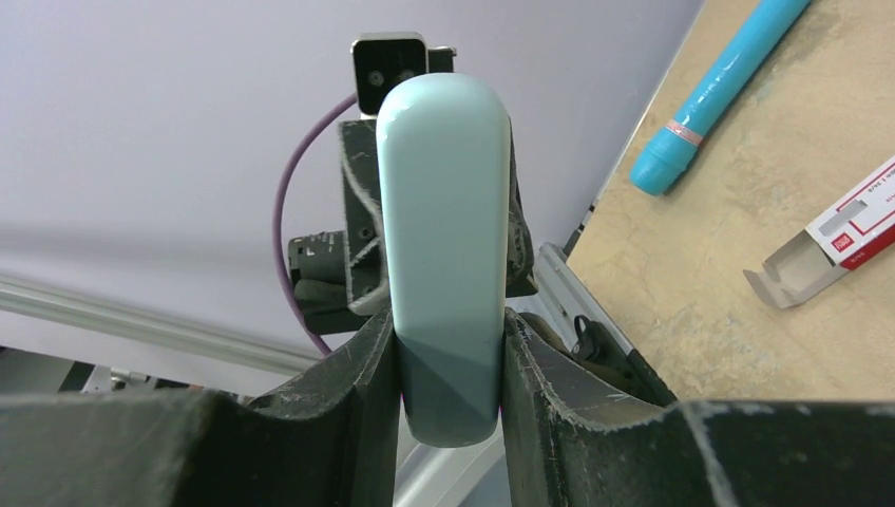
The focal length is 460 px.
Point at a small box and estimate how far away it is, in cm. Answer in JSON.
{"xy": [850, 232], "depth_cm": 28.1}
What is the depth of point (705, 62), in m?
0.473
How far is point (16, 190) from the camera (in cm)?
55.1
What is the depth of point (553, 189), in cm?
64.7
